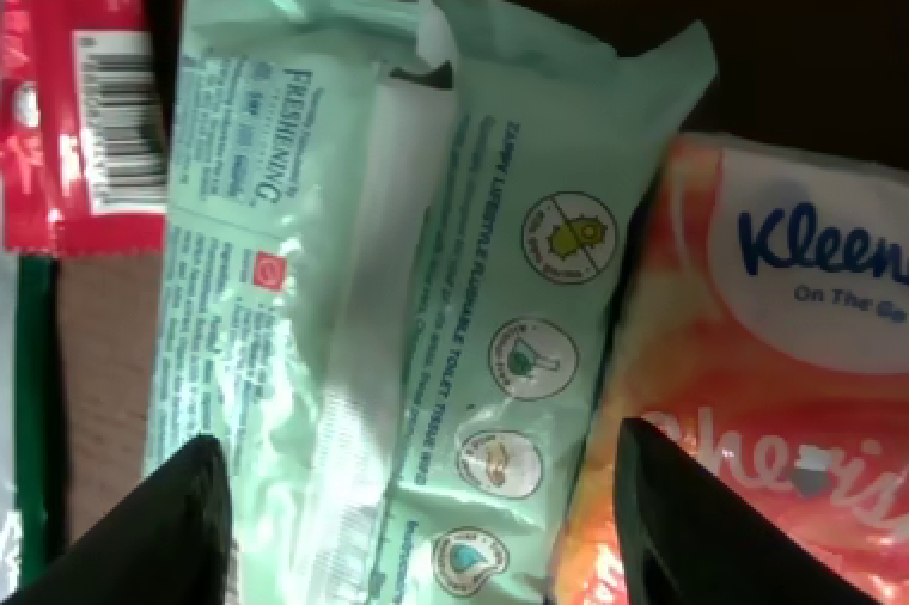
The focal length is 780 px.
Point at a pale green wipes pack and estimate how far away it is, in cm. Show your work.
Location: (398, 218)
Endpoints: (166, 271), (598, 357)
Span in pixels = √((598 − 166)² + (357 − 271)²) = 440 px
True span ≈ 6.6 cm
Distance from the camera = focal length × true span ÷ span in pixels = 780 × 6.6 ÷ 440 = 11.7 cm
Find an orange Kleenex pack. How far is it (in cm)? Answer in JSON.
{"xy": [850, 326], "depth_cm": 9.7}
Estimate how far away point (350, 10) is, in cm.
11.8
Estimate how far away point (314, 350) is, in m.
0.116
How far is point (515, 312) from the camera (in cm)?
10.8
